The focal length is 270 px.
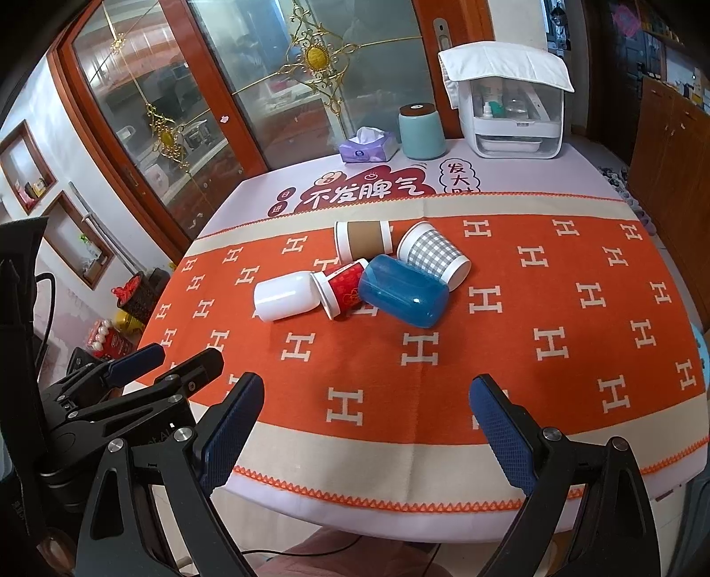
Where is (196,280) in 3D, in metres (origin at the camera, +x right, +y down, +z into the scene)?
(-0.415, -0.061, 0.573)

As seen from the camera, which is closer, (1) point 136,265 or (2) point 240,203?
(2) point 240,203

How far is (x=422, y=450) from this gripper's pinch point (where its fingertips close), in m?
0.20

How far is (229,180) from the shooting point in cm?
174.2

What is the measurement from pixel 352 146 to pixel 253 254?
1.304 ft

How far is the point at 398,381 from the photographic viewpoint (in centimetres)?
32.3

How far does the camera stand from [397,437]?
284 millimetres

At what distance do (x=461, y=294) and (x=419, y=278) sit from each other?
0.262 feet

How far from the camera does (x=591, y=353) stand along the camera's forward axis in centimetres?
26.3

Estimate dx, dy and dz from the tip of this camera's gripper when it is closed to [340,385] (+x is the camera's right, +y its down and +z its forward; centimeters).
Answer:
(-3.5, 6.7, 21.0)

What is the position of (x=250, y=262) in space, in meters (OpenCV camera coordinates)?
(-0.249, -0.090, 0.544)

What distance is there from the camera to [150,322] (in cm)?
54.6

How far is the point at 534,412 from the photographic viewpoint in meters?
0.25

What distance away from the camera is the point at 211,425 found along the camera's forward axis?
0.07 m

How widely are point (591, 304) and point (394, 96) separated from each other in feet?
2.47

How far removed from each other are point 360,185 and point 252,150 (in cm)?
49.5

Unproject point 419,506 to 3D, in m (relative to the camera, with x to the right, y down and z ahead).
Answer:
(0.057, 0.216, 0.230)

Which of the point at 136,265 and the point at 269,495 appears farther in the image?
the point at 136,265

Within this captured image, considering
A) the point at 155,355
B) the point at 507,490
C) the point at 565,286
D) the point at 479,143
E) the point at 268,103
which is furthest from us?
the point at 268,103

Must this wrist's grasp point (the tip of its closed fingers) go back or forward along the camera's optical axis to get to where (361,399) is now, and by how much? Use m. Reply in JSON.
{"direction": "forward", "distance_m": 0.192}

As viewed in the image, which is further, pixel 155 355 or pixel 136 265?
pixel 136 265

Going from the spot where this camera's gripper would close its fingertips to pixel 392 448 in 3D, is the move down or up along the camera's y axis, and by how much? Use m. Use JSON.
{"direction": "down", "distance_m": 0.126}

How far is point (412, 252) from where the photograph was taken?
14.37 inches

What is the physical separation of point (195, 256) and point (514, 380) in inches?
30.72

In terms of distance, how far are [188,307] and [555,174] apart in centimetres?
91.9

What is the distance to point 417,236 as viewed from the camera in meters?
0.36

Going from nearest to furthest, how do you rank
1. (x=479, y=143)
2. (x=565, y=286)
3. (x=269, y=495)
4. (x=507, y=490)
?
(x=507, y=490), (x=269, y=495), (x=565, y=286), (x=479, y=143)
